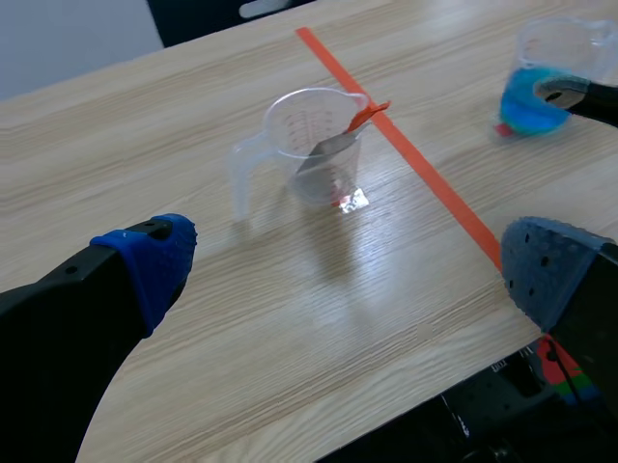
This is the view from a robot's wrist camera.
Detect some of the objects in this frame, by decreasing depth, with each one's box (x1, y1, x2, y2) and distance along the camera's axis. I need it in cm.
measuring cup with blue liquid: [500, 17, 618, 135]; 40.8 cm
orange tape strip: [296, 27, 501, 271]; 39.1 cm
clear plastic measuring cup: [228, 88, 369, 220]; 37.8 cm

